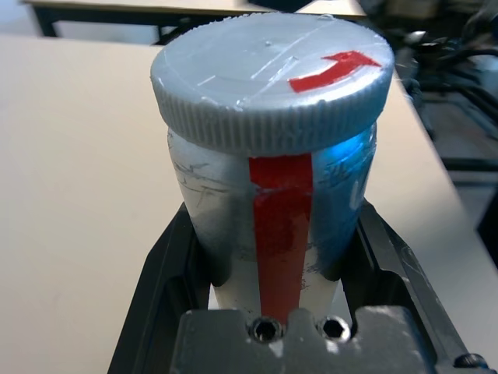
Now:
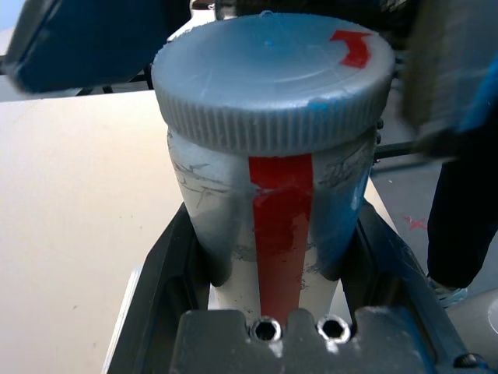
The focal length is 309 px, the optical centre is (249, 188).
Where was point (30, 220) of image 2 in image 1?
[97, 147]
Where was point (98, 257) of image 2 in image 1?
[156, 188]
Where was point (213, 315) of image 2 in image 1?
on the gripper
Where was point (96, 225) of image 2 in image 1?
[156, 161]
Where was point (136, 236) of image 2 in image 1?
hidden
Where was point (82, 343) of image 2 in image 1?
[137, 255]
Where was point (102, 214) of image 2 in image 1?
[162, 153]
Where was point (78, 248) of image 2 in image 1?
[138, 177]
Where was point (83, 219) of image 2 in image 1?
[145, 154]
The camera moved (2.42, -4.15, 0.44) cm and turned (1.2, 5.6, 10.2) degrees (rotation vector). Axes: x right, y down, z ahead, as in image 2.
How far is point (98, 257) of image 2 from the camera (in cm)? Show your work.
In image 1: (156, 188)
Lens distortion: small
Corrected for the turn = (156, 188) rotated by (-1.2, -5.6, -10.2) degrees = (124, 214)
Shift in y = 214 − 257 = -43 px
Pixels from centre = 214 − 188 = 26 px
Depth = (focal length × move down − pixels from centre × move ahead) ÷ shift = (309 × (-4.15) − 26 × 0.44) ÷ (-43) = (-1282.35 − 11.44) ÷ (-43) = -1293.79 ÷ (-43) = 30.1 cm
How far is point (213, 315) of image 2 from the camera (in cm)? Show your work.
In image 1: it moves with the camera, so can't triangulate
Depth by eye ≈ 7.3 cm
